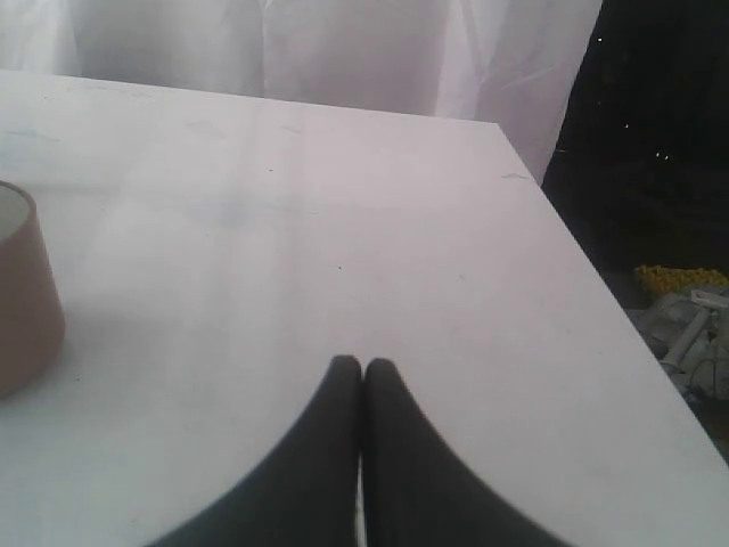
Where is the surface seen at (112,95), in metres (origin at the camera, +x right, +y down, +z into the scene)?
(-0.288, -0.178, 0.650)

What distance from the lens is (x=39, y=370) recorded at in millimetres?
310

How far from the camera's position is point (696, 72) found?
161.1cm

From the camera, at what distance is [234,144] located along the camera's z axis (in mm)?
587

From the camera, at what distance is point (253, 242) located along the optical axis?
1.457ft

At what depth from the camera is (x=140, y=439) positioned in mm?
287

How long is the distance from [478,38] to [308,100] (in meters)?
0.249

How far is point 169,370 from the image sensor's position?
0.325 meters

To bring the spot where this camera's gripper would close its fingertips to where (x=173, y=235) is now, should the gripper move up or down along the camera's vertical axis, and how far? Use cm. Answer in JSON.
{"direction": "up", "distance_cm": 4.4}

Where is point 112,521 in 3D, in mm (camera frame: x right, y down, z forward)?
(-111, 120, 251)

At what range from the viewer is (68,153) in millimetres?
523

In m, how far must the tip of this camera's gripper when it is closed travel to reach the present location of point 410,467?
0.045

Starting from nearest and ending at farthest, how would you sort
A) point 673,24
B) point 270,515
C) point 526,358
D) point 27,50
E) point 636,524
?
point 270,515, point 636,524, point 526,358, point 27,50, point 673,24

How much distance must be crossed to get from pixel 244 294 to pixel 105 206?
0.518 feet

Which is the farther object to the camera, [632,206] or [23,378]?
[632,206]

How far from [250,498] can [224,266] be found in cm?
35.8

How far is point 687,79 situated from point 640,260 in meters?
0.540

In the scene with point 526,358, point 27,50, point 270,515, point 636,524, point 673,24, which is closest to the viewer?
point 270,515

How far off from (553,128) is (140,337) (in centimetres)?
67.6

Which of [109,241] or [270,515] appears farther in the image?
[109,241]

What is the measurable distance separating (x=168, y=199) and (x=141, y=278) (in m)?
0.109

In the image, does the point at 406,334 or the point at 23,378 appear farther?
the point at 406,334

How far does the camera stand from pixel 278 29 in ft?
2.458

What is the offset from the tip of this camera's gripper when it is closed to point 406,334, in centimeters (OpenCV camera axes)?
(3.0, 2.5, 25.8)

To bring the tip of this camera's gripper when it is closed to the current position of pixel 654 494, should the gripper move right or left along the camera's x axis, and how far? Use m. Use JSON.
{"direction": "right", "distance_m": 0.155}

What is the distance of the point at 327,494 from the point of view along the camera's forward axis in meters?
0.068

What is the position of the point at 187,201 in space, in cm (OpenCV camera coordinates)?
(-15.0, -4.2, 48.2)
